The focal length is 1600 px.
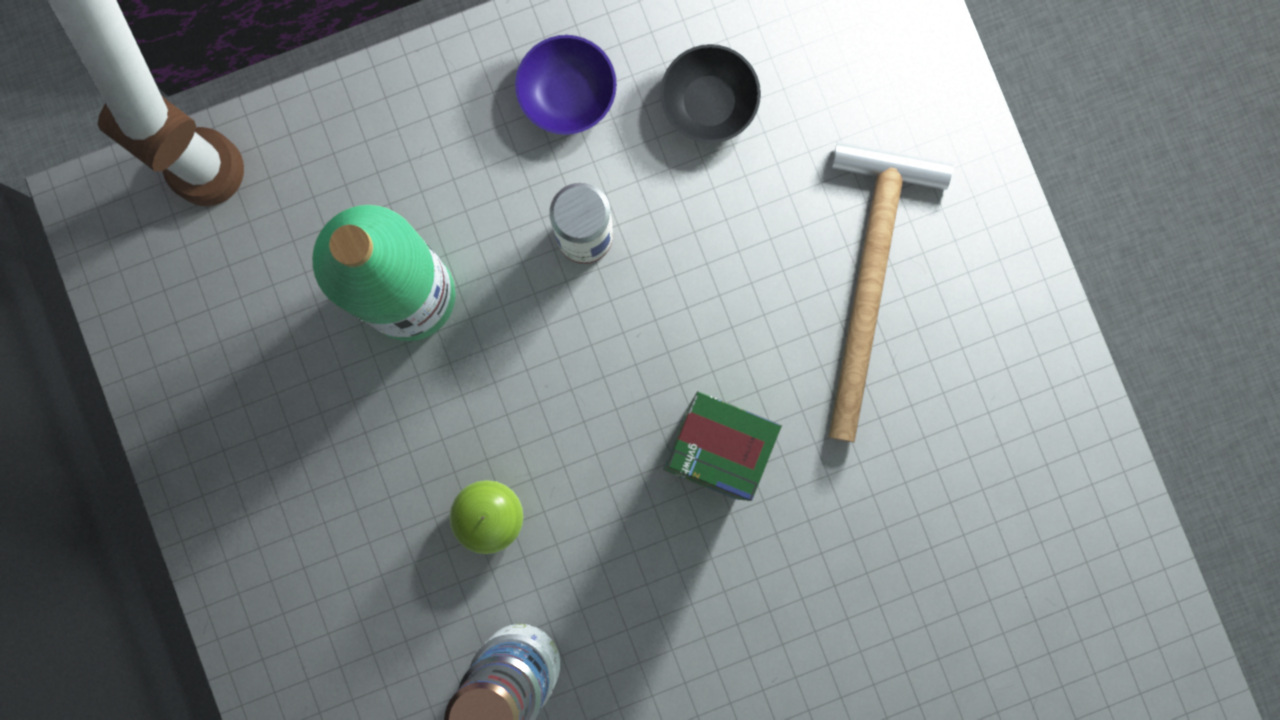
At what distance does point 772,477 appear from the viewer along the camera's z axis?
1495 millimetres

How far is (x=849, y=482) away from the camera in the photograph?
1.495 metres

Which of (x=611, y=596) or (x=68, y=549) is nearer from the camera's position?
(x=68, y=549)

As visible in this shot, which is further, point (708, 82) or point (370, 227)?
point (708, 82)

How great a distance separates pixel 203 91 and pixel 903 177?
1.314 meters

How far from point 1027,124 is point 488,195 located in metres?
1.174

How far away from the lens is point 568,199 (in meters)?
1.380

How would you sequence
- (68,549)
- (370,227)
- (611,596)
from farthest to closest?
(611,596)
(68,549)
(370,227)

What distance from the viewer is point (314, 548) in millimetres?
1489

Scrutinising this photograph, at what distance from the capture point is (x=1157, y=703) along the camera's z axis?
147.8 cm

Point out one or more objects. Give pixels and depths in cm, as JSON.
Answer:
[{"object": "bottle", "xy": [383, 273], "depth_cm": 124.0}, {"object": "can", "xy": [581, 222], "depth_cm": 137.9}]

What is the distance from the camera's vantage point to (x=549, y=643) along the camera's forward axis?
1441 millimetres

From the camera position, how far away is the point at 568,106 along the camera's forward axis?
1.519m

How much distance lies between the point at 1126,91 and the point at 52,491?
170.8 centimetres

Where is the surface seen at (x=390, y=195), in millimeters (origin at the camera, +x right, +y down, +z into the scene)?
(-237, -156, 1516)

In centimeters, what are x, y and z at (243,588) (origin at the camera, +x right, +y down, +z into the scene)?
(-36.9, 21.3, 148.6)

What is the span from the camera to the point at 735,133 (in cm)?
148.8

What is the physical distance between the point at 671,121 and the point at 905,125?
226 millimetres
